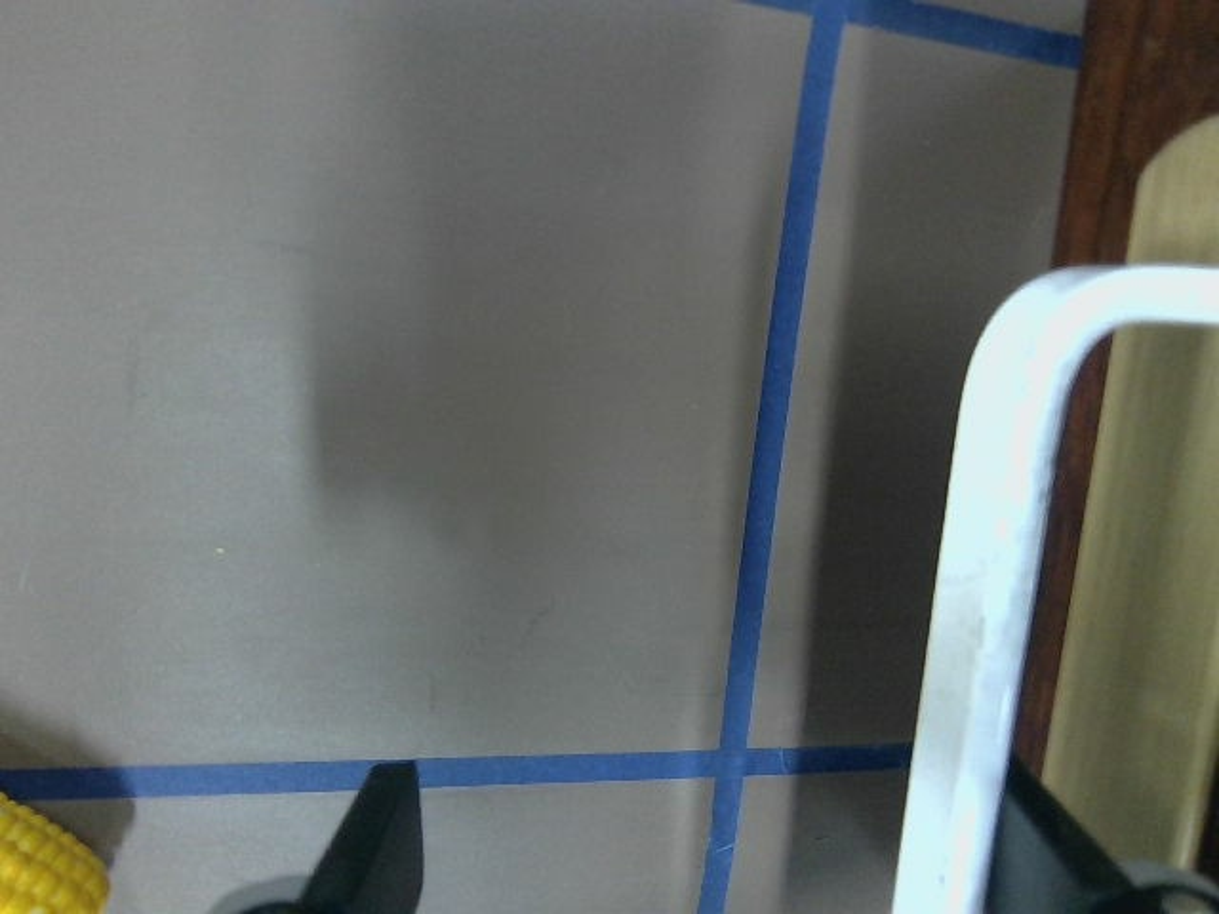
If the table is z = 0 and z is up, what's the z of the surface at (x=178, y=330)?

Its height is 0.0 centimeters.

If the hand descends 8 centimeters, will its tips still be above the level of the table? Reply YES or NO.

YES

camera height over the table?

The camera is at 25.8 centimeters.

